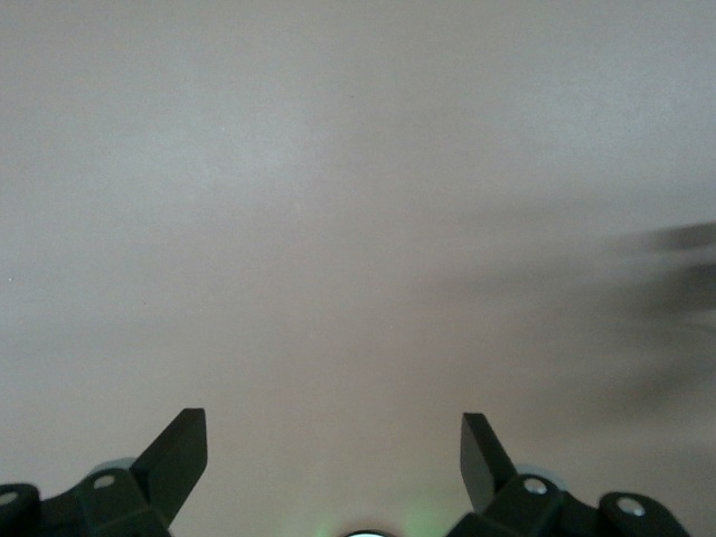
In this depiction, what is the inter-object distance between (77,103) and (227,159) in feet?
0.68

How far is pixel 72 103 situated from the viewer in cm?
55.8

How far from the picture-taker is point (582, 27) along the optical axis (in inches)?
20.14

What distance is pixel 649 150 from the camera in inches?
21.10

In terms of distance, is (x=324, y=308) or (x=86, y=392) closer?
(x=324, y=308)

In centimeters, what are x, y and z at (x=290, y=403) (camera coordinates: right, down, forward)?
(-10.3, 18.9, 62.9)

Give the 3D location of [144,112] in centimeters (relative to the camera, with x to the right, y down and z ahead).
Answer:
(-28.0, -20.8, 55.6)

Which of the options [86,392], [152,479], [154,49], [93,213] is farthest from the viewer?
[86,392]

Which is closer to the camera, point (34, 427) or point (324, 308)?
point (324, 308)

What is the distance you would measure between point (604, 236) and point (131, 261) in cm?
63.6

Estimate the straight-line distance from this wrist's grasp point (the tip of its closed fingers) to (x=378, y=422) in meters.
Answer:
0.49

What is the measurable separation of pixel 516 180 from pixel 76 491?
0.55 metres

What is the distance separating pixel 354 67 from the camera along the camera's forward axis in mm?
533

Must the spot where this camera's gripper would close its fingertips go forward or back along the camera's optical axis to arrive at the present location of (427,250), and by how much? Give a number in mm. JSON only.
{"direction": "forward", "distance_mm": 410}

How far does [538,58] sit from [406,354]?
41.1 centimetres

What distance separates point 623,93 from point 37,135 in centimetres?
75.0

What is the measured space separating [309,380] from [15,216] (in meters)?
0.47

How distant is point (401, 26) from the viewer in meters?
0.52

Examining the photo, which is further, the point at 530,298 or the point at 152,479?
the point at 530,298

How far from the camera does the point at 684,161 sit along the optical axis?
53.7cm

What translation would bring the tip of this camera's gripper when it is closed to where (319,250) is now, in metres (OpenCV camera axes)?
(-0.046, -0.093, 0.417)

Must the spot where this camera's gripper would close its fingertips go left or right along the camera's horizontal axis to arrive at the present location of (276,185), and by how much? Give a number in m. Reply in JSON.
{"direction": "left", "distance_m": 0.100}

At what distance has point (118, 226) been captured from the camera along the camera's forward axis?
0.59 metres

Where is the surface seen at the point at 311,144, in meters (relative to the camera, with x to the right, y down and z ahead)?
(-0.064, -0.164, 0.554)

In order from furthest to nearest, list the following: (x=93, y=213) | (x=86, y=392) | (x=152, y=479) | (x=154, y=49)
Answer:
(x=86, y=392)
(x=93, y=213)
(x=154, y=49)
(x=152, y=479)

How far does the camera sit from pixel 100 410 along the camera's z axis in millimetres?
646

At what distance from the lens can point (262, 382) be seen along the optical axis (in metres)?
0.62
